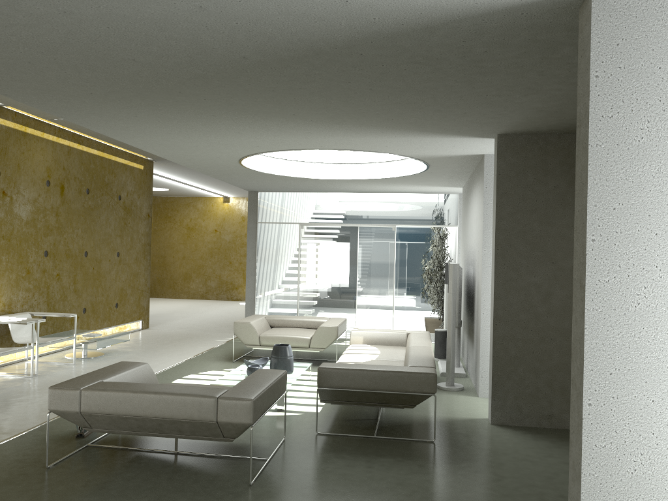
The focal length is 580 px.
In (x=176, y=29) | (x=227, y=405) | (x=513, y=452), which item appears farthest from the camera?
(x=513, y=452)

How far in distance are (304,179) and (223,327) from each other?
166 inches

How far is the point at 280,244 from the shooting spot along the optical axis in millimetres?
10828

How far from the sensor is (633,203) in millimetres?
2446

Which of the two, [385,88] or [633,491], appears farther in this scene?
[385,88]

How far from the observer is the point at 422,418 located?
18.1 ft

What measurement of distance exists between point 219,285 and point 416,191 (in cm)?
986

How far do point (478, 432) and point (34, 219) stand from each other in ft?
21.1

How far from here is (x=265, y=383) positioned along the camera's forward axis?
427 centimetres

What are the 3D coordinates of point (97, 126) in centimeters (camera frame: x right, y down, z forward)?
(-225, -118, 551)

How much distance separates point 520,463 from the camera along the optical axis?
14.3ft

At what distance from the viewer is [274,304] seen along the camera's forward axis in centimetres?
1083

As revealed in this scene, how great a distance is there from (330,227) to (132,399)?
23.0 feet

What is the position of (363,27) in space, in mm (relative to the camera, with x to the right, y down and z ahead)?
(151, -1137, 2944)

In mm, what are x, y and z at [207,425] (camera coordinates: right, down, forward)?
(-847, 1171, 3881)

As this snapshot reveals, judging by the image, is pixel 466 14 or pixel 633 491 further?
pixel 466 14

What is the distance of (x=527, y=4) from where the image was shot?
2.64 metres

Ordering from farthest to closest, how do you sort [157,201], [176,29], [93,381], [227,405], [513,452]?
[157,201] > [513,452] > [93,381] > [227,405] > [176,29]

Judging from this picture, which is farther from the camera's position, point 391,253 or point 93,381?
point 391,253

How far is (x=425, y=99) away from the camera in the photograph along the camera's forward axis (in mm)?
4267

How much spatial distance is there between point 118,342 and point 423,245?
1000cm

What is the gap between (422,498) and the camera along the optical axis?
3.69 metres

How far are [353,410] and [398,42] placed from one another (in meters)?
3.76
